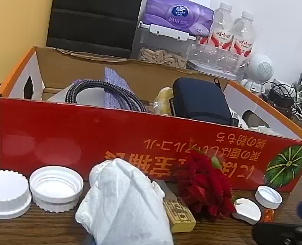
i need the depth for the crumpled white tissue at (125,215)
Approx. 0.126 meters.

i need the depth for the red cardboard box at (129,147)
Approx. 0.229 meters.

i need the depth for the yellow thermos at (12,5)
Approx. 0.372 meters.

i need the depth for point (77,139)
Approx. 0.215 meters.

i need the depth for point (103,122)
Approx. 0.214 meters.

